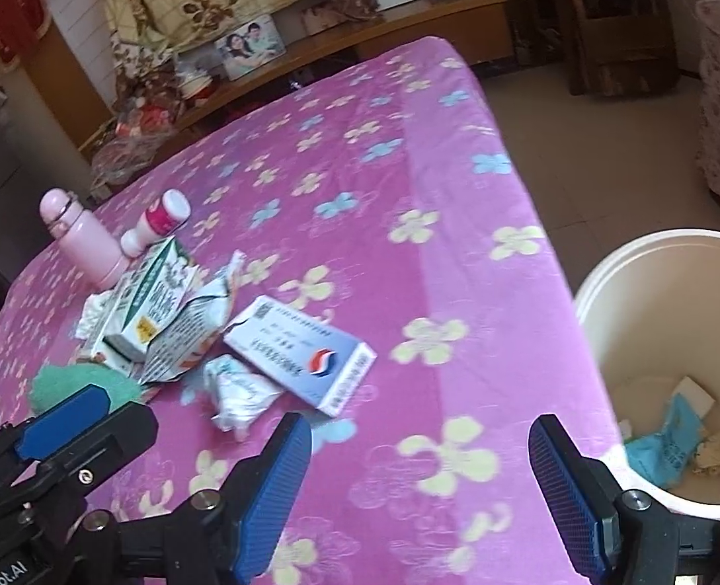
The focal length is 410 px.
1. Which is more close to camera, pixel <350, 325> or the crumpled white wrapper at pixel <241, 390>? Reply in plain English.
For pixel <350, 325> versus the crumpled white wrapper at pixel <241, 390>, closer to the camera is the crumpled white wrapper at pixel <241, 390>.
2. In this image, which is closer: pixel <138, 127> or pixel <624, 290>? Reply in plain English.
Comparing how far pixel <138, 127> and pixel <624, 290> are from the camera, the nearer is pixel <624, 290>.
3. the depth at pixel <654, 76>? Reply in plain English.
The distance between the lens and pixel <654, 76> is 0.95 metres.
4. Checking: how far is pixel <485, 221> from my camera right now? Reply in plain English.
Looking through the camera, pixel <485, 221> is about 0.28 metres away.
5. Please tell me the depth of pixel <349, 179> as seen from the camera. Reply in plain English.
In camera coordinates, pixel <349, 179> has a depth of 0.40 metres.
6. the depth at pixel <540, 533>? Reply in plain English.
Pixel <540, 533> is at a depth of 0.14 metres.
